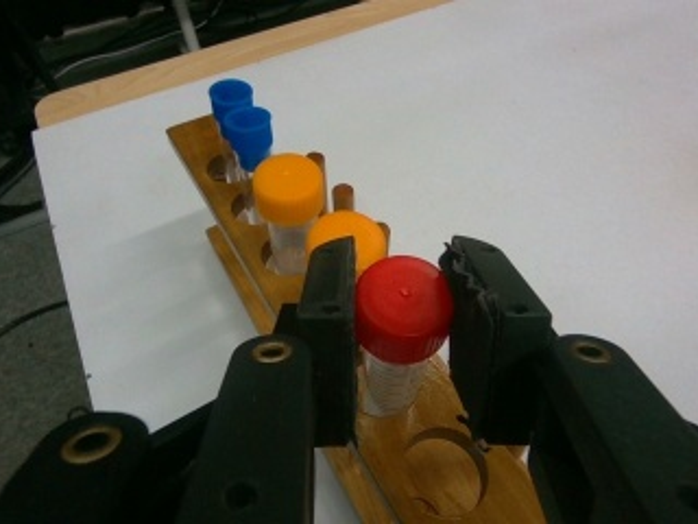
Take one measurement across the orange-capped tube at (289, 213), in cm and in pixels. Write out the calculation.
True size ≈ 4.2 cm
Opposite edges: (289, 153), (289, 274)
Size in the image = 274 − 153 = 121 px
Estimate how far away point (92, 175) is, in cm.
34.2
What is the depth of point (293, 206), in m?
0.141
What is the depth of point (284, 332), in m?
0.082
